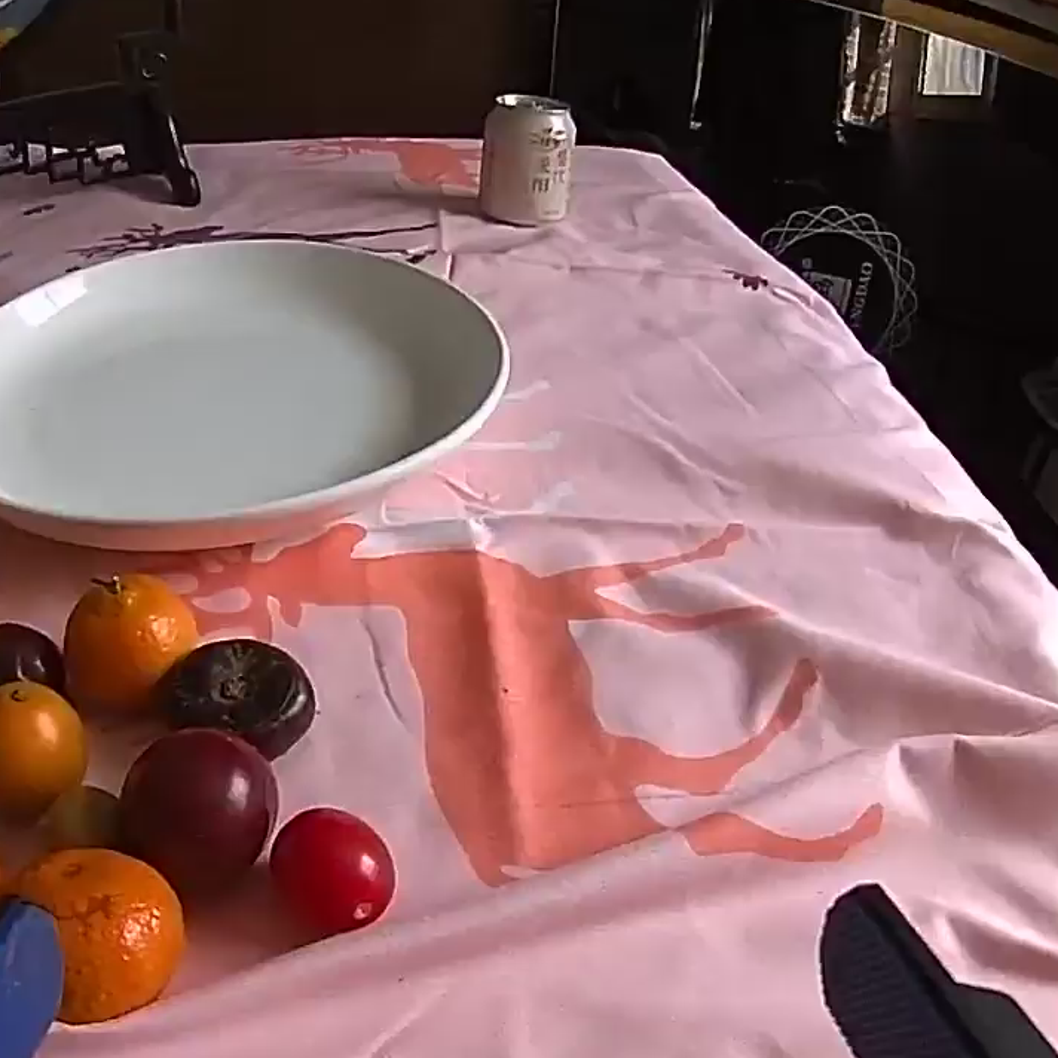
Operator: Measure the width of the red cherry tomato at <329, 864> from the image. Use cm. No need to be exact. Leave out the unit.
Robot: 3
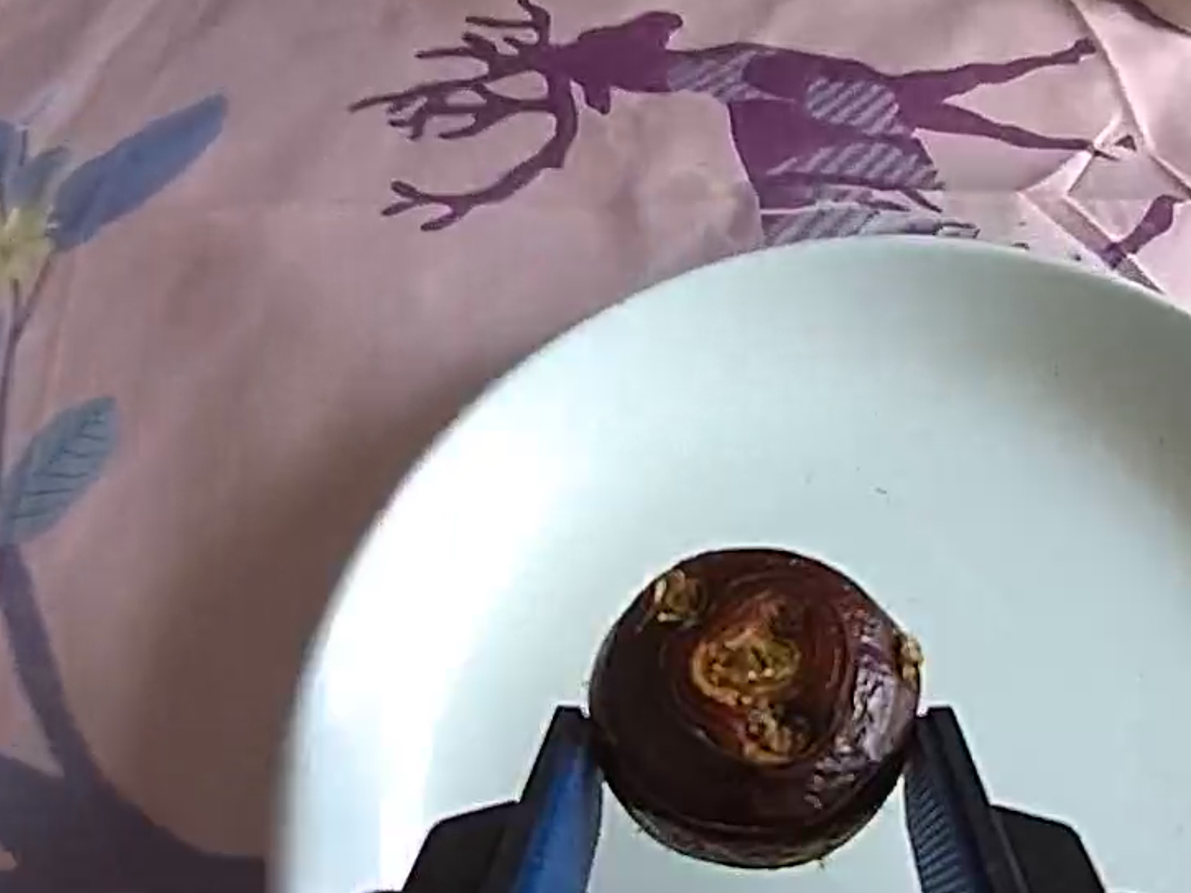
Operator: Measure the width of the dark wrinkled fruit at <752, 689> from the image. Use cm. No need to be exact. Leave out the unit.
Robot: 4
